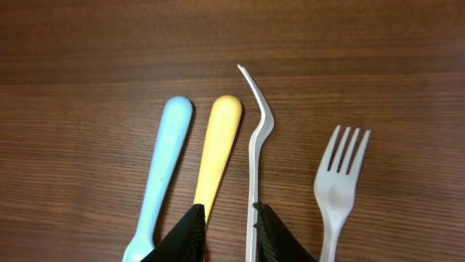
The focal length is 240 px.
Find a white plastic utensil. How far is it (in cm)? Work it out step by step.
Pixel: (335, 186)
Opposite edges: (314, 189), (354, 198)
Apparent size = √((354 - 314)² + (198 - 189)²) = 41 px
Physical size ≈ 2.7 cm
Depth = focal length · physical size / apparent size = 240 · 2.7 / 41 = 15.8 cm
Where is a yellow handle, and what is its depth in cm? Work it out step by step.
Pixel: (227, 109)
Opposite edges: (202, 154), (226, 160)
Apparent size = √((226 - 202)² + (160 - 154)²) = 25 px
Physical size ≈ 1.8 cm
Depth = focal length · physical size / apparent size = 240 · 1.8 / 25 = 17.3 cm
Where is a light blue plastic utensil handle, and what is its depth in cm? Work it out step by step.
Pixel: (176, 116)
Opposite edges: (144, 235), (182, 96)
Apparent size = √((182 - 144)² + (235 - 96)²) = 144 px
Physical size ≈ 10.1 cm
Depth = focal length · physical size / apparent size = 240 · 10.1 / 144 = 16.8 cm
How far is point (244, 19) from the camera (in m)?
0.19
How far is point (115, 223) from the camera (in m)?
0.17
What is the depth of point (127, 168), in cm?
18.1
